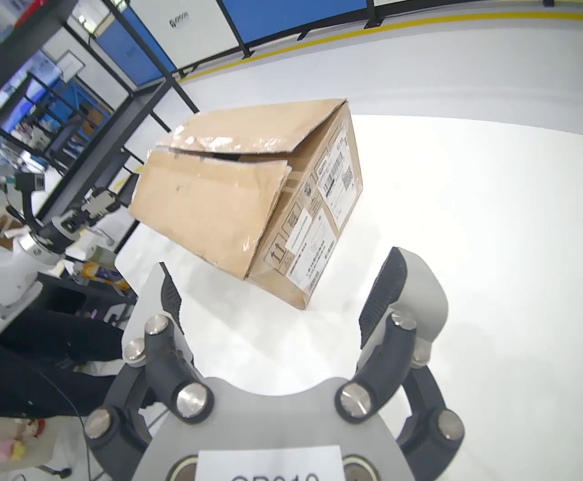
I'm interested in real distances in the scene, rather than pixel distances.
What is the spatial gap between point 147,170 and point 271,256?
0.315 metres

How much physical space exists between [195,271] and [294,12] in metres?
2.733

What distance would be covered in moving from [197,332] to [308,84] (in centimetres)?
205.4

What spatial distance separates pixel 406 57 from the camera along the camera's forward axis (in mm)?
1455

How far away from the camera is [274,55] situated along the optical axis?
2.355 m

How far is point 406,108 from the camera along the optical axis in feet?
4.125

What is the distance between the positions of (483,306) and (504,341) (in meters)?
0.040

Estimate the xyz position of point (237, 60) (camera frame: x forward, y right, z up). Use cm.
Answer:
(273.8, -64.4, 226.1)

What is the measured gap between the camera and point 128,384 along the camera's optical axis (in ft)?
0.229

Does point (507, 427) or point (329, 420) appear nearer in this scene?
point (329, 420)

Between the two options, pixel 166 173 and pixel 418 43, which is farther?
pixel 418 43

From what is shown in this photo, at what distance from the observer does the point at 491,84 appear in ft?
3.545

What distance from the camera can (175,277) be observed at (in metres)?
0.483

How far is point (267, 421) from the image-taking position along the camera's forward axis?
0.053 meters

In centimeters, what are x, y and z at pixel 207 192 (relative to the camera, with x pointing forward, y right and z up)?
(27.6, -10.1, 5.4)

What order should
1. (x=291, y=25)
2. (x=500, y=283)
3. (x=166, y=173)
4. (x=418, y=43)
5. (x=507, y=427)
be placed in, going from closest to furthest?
(x=507, y=427) < (x=500, y=283) < (x=166, y=173) < (x=418, y=43) < (x=291, y=25)

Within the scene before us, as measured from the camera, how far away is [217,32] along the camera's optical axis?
2432 millimetres

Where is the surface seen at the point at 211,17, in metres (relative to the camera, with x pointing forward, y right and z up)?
(2.289, -0.840, 2.441)

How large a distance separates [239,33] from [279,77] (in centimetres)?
97.9

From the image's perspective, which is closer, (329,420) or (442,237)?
(329,420)

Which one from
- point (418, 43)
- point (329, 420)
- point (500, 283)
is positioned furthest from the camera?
point (418, 43)

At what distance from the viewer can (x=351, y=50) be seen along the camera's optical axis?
1.764m

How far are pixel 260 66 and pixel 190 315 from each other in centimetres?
279.3
